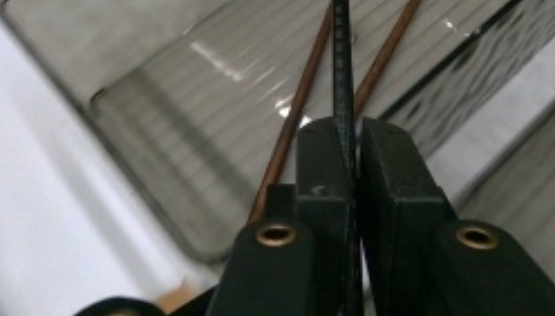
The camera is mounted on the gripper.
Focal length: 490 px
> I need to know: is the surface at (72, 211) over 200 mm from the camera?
yes
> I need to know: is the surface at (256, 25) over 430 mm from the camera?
no
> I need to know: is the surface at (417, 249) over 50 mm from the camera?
yes
